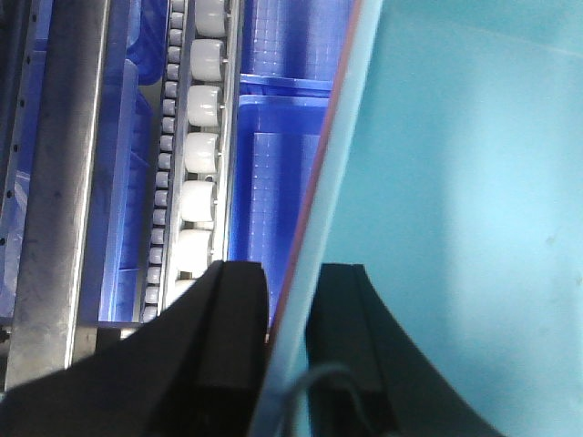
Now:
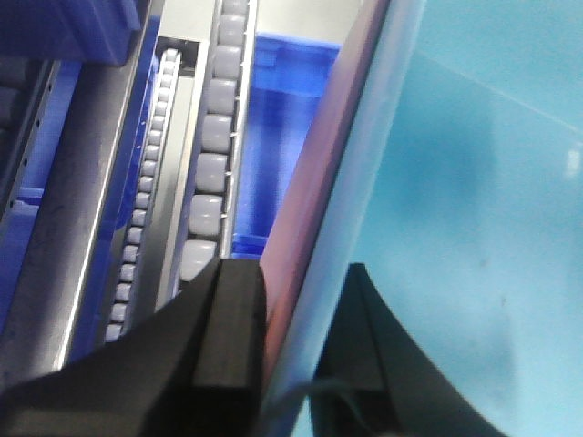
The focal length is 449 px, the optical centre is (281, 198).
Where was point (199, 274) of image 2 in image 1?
on the gripper
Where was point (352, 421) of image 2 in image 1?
on the gripper
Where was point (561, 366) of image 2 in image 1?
[498, 87]
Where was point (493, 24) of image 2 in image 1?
out of view
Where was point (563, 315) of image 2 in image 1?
[508, 41]
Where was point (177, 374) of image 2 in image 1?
on the gripper
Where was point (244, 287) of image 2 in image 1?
on the gripper
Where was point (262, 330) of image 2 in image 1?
on the gripper
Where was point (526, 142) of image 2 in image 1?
out of view
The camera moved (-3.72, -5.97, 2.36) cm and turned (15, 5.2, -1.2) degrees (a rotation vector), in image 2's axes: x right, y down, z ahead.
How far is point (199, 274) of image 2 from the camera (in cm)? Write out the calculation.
Match in image 1: it moves with the camera, so can't triangulate
Depth by eye: about 10.5 cm
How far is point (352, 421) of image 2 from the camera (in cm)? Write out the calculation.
Match in image 1: it moves with the camera, so can't triangulate
Depth by eye: about 7.2 cm
